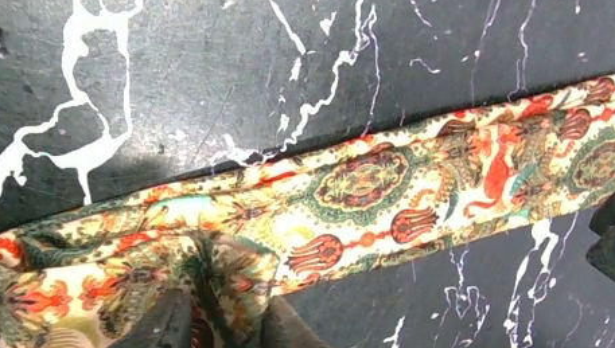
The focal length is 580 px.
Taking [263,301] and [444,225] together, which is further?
[444,225]

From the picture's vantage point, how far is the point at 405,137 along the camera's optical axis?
7.47 inches

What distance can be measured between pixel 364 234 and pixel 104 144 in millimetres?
84

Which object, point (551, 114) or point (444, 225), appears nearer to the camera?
point (444, 225)

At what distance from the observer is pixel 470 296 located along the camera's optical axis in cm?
24.6

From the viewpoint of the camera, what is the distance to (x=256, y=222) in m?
0.16

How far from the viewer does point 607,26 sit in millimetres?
237

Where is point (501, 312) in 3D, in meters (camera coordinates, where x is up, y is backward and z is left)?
(-0.061, -0.262, -0.084)

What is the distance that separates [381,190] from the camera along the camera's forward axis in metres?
0.18

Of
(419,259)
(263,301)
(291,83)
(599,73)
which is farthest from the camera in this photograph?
(599,73)

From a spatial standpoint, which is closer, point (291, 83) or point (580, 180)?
point (291, 83)

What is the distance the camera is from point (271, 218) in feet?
0.54

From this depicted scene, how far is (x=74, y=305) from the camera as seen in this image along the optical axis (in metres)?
0.12

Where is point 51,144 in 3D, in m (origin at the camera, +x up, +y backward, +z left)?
(0.007, -0.134, 0.061)

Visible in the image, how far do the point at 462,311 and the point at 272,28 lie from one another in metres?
0.15

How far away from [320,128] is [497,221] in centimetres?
8.4

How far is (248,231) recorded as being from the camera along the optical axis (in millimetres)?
161

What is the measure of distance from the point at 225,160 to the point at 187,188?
0.048ft

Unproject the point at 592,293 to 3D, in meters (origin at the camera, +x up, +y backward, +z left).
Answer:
(-0.060, -0.299, -0.139)

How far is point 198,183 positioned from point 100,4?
0.166 feet

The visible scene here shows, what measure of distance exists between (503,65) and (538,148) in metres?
0.03

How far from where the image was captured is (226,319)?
0.439 feet

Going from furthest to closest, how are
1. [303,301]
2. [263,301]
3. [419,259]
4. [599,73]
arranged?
[599,73]
[419,259]
[303,301]
[263,301]
